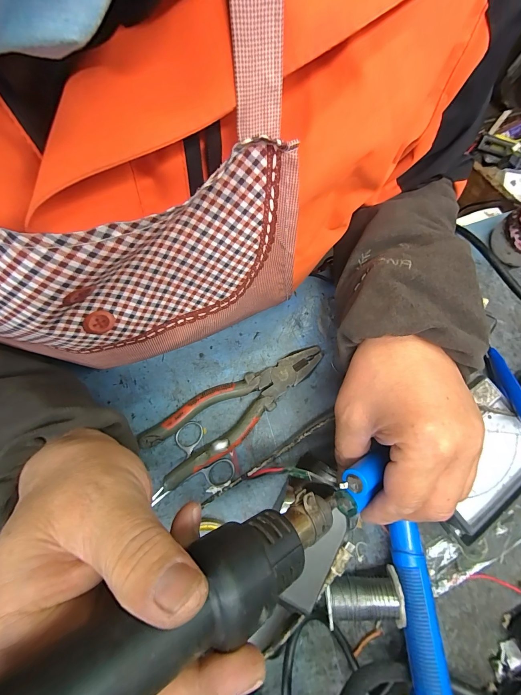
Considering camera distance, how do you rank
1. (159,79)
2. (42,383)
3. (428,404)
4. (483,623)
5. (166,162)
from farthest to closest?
(483,623) → (42,383) → (428,404) → (166,162) → (159,79)

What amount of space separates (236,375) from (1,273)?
21.5cm

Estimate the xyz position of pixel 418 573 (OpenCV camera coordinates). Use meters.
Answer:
(0.134, 0.191, 0.255)

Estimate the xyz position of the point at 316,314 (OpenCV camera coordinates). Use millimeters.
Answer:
(62, -37, 337)

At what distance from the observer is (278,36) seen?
0.385 ft

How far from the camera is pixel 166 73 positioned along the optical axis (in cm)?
11.5

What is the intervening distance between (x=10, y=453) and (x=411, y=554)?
30.8 centimetres

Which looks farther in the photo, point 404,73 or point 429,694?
point 429,694

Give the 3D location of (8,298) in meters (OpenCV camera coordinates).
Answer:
(-0.115, -0.023, 0.137)

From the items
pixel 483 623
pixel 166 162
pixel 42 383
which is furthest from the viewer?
pixel 483 623

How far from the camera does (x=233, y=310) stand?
222 mm

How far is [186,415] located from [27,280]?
0.189 m

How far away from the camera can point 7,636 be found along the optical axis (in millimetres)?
103

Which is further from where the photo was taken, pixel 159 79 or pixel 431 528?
pixel 431 528

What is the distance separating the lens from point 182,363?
31.4cm

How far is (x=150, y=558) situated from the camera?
112mm

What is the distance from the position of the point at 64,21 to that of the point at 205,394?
25.9 centimetres

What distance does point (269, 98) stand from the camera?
12.9cm

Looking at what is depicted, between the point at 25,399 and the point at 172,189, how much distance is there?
0.152 meters

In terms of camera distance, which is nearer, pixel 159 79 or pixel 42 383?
pixel 159 79

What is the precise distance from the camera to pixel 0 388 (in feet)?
0.628

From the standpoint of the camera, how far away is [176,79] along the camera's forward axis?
11.6 cm

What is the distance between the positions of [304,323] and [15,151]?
0.264 m
